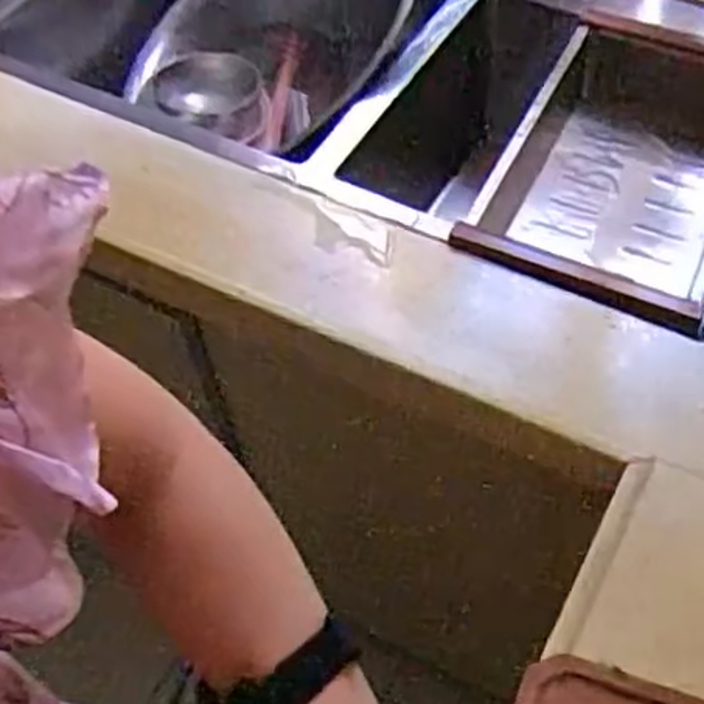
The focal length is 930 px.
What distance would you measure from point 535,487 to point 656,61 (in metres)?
0.494

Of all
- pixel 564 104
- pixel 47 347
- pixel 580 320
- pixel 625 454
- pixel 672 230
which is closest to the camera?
pixel 47 347

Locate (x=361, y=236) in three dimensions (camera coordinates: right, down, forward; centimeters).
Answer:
(0.9, -9.0, 75.3)

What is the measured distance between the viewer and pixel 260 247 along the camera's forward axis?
0.754 meters

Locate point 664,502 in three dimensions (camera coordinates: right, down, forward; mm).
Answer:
(207, 99, 593)

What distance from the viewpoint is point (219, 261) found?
0.749 m

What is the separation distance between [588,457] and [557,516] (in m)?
0.046

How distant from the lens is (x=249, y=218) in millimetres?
776

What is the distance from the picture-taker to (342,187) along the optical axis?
787mm

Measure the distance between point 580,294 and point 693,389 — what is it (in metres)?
0.114

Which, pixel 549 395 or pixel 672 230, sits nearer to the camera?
pixel 549 395

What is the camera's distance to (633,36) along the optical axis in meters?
0.915

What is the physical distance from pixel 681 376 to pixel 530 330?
0.374 ft

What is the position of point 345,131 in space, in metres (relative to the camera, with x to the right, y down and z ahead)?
(-0.003, -0.188, 0.831)

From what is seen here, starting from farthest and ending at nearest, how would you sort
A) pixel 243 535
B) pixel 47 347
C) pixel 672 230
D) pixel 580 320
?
1. pixel 672 230
2. pixel 580 320
3. pixel 243 535
4. pixel 47 347

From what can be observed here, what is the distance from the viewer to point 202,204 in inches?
31.14

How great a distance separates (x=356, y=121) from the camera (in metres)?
0.846

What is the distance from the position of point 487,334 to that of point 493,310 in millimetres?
24

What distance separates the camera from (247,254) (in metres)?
0.752

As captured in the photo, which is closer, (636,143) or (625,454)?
(625,454)

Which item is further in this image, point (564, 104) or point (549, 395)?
point (564, 104)

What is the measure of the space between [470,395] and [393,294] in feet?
0.354

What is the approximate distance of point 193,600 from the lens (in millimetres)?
422
